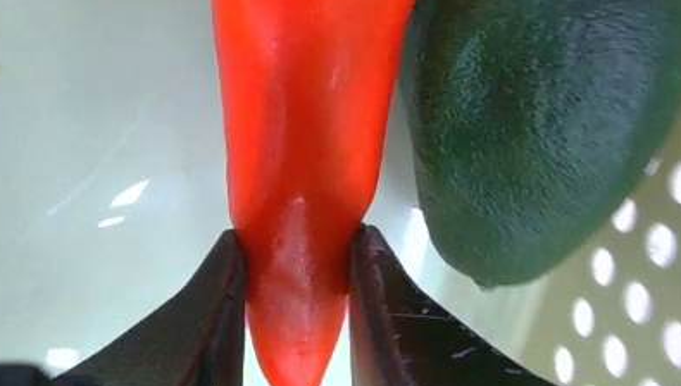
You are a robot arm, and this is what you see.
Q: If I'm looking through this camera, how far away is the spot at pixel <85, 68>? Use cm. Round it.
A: 17 centimetres or so.
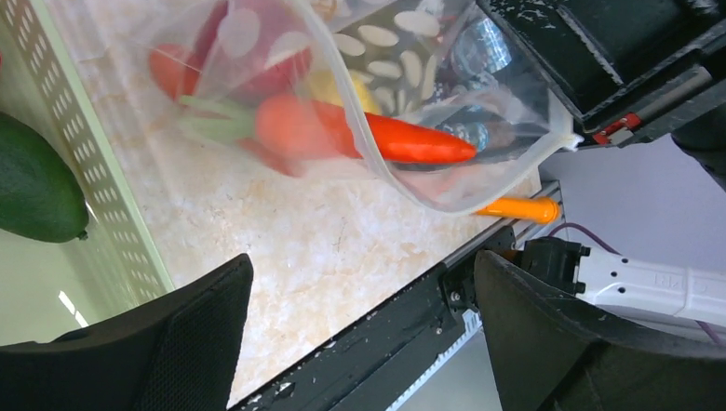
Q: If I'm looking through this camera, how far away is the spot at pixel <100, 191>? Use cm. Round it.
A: 26 centimetres or so.
